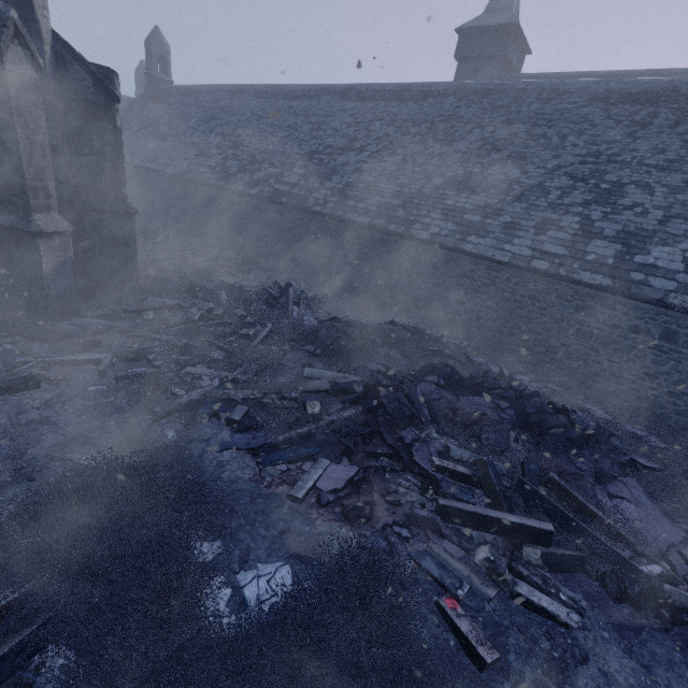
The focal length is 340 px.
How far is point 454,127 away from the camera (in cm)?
1400

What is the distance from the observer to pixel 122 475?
4160 mm

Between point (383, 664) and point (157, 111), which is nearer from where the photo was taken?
point (383, 664)

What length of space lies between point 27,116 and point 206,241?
532 inches

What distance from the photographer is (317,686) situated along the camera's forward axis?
275 centimetres

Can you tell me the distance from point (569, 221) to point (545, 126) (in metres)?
4.96

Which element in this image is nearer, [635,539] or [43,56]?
[635,539]

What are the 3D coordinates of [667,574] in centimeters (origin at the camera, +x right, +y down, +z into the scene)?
(422, 301, 449)

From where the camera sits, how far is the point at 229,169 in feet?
59.2

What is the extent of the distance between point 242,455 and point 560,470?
5076 mm

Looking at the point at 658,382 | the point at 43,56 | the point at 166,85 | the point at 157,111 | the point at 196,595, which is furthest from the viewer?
the point at 166,85

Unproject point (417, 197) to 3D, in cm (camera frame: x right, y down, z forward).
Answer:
(265, -529, 1239)

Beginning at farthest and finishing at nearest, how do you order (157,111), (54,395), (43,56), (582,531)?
1. (157,111)
2. (43,56)
3. (54,395)
4. (582,531)

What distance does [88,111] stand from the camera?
801 cm

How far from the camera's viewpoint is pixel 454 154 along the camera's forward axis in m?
13.0

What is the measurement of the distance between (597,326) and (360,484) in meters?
7.92

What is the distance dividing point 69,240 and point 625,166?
1450 centimetres

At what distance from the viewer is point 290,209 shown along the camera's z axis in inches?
589

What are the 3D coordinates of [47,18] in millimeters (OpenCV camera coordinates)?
(-6077, -6673, 7059)

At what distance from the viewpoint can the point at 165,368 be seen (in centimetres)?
659

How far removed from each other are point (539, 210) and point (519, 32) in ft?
72.1

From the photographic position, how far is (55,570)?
313 cm
